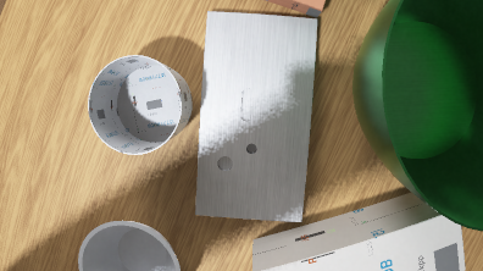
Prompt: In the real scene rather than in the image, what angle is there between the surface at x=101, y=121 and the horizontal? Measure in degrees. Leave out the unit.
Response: 88

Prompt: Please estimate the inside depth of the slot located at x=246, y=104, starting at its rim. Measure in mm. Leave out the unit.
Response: 3

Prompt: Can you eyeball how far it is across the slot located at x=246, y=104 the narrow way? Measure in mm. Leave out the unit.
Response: 11

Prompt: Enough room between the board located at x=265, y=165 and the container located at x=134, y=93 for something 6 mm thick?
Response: Yes

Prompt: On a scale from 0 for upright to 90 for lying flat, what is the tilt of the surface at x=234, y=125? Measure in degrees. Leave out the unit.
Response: 89

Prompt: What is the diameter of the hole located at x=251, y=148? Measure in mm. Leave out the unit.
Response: 11

